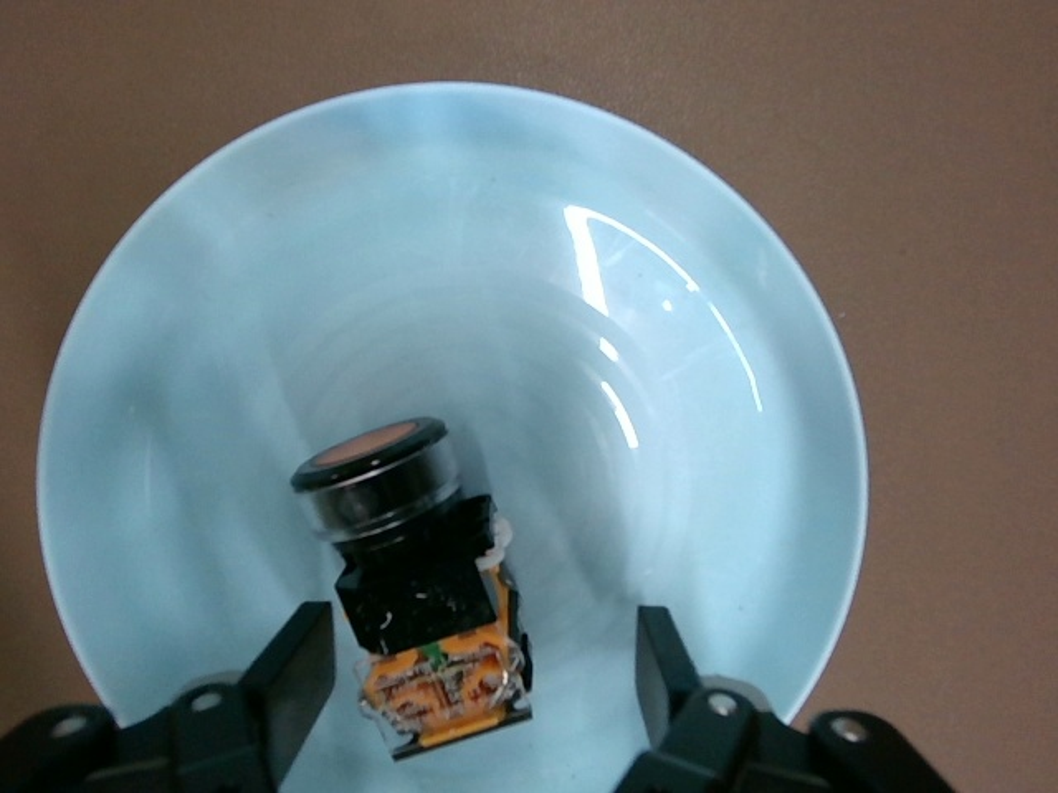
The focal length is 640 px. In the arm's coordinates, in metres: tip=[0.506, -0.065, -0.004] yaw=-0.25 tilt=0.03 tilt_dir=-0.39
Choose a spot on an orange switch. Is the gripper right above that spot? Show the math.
Orange switch: pixel (414, 587)
Going straight down, the gripper lands at: (490, 631)
Offset right in the picture: about -0.015 m
Offset up in the picture: about 0.024 m
Picture right, in the arm's axes = (cos(yaw), sin(yaw)) = (cos(-0.25), sin(-0.25)) = (0.969, -0.247)
Picture up, in the arm's axes = (-sin(yaw), cos(yaw)) = (0.247, 0.969)
Move = offset right * picture right + offset up * picture up = -0.015 * (0.969, -0.247) + 0.024 * (0.247, 0.969) = (-0.009, 0.027) m
Target = tip + move = (0.506, -0.065) + (-0.009, 0.027) = (0.497, -0.038) m
Distance to move = sqrt((-0.009)^2 + 0.027^2) = 0.028 m
Lined up (within 0.02 m)? 0.028 >= 0.02, so no
